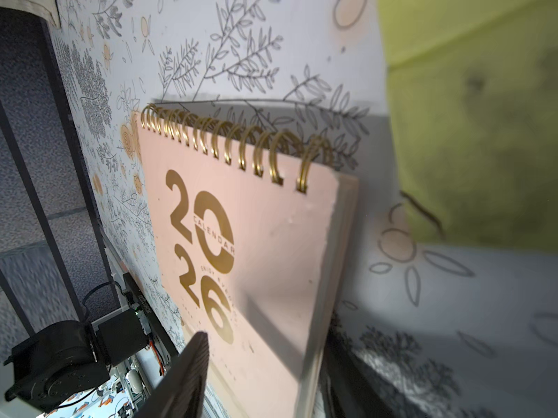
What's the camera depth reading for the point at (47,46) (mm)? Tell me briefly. I'd say 385 millimeters.
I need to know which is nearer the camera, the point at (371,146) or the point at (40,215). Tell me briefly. The point at (371,146).
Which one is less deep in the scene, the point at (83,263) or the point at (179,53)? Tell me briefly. Pretty sure it's the point at (179,53).
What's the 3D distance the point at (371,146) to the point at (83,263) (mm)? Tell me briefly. It's about 708 millimeters.
